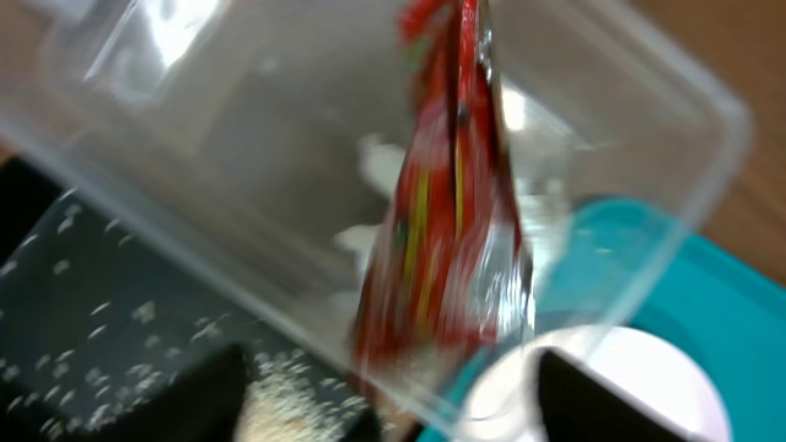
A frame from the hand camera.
The smooth teal plastic serving tray seen at (714, 308), left or right of the fingertips, and how much?
1: right 23 cm
2: left 23 cm
1
How far in front of the end effector tip, along its axis, is the smooth teal plastic serving tray seen at (714, 308)?
1: 10 cm
2: 16 cm
2
